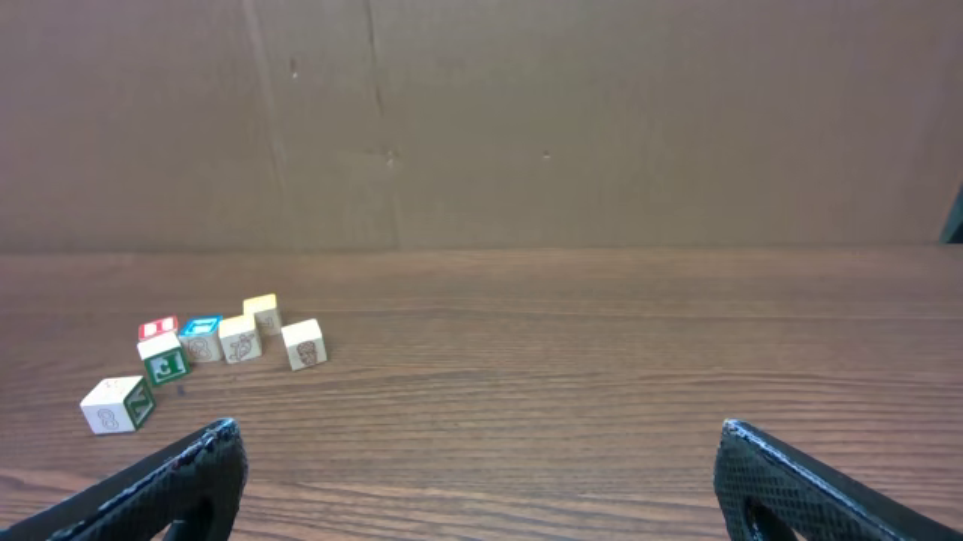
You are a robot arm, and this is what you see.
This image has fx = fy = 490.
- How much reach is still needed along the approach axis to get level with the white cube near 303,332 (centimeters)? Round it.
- Looks like 29 cm.
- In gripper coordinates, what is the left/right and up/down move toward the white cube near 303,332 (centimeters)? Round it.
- It's 15 cm to the left and 16 cm down in the gripper's frame.
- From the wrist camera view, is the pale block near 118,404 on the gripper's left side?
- Yep
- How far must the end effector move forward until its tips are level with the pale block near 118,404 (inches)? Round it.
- The pale block near 118,404 is 8 in ahead.
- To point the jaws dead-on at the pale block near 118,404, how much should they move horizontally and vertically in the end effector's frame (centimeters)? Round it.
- To line the gripper up with the pale block near 118,404 in its own frame, it should move 26 cm to the left and 17 cm down.
